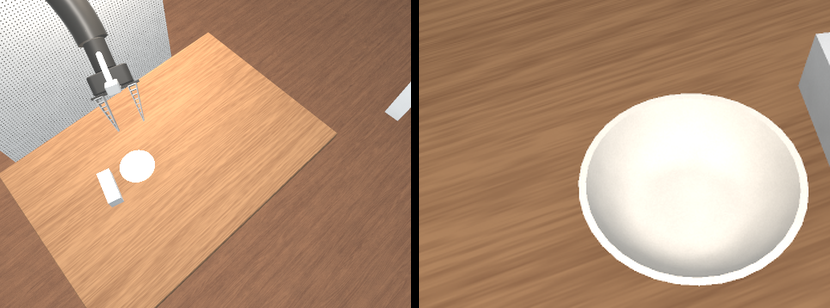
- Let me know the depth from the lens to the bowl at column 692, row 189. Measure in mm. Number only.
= 216
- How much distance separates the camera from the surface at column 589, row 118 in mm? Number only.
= 250
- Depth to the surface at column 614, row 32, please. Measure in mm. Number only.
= 286
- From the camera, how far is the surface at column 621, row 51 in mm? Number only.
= 277
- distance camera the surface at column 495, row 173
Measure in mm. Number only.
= 233
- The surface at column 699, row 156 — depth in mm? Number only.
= 225
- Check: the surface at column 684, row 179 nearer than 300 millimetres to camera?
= yes
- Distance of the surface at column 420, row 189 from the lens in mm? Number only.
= 231
